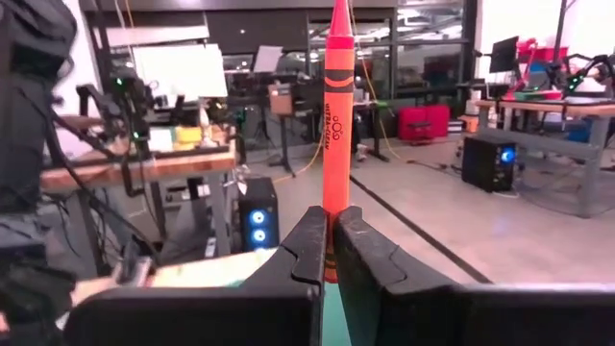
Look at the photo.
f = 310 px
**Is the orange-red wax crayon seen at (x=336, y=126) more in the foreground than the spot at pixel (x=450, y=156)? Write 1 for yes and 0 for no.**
1

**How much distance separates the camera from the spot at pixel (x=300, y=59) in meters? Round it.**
4.5

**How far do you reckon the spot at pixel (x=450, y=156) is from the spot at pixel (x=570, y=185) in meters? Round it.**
1.4

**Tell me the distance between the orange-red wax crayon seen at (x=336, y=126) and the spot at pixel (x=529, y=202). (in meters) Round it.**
3.2

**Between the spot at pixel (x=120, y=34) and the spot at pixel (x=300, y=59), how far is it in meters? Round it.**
2.6

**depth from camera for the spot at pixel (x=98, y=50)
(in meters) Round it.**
4.5

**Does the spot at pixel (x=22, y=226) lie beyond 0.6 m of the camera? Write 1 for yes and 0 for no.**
0

